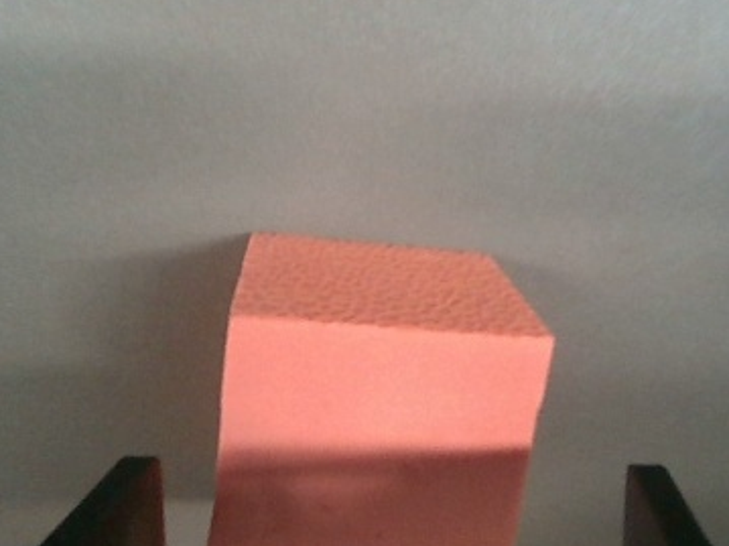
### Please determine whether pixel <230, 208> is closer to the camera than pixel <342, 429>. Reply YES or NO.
NO

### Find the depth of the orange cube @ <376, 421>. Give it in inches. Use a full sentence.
The distance between the lens and the orange cube @ <376, 421> is 5.6 inches.

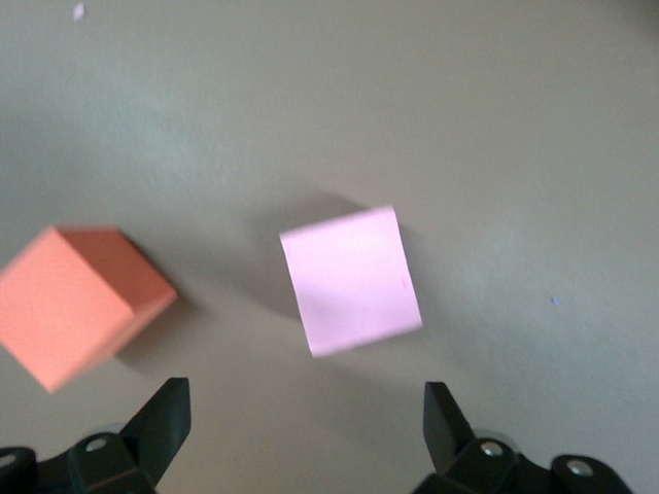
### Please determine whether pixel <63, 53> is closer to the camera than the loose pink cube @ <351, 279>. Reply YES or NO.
NO

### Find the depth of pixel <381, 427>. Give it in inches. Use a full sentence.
The distance between the lens and pixel <381, 427> is 10.7 inches.

